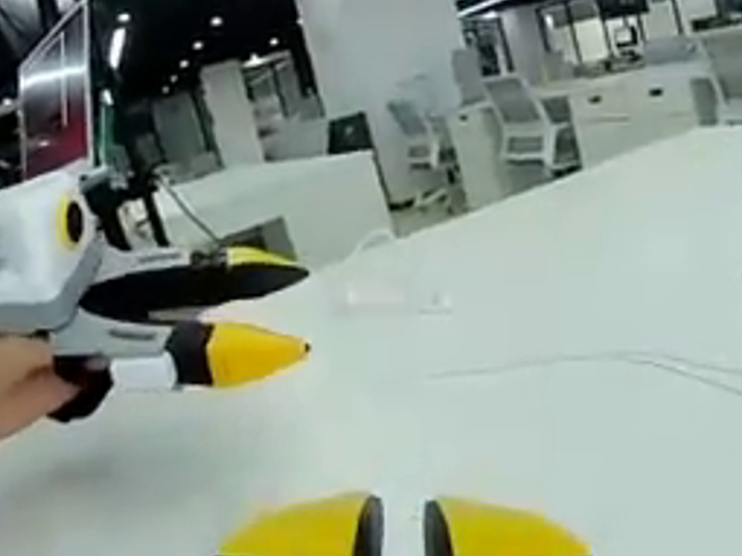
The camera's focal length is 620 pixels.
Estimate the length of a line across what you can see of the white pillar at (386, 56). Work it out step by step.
Actual size ≈ 120.8 cm
Opposite edges: (315, 75), (461, 37)
Apparent size = √((461 - 315)² + (75 - 37)²) = 151 px
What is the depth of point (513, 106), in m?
3.454
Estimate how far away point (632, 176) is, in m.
0.762
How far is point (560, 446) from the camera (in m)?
0.256
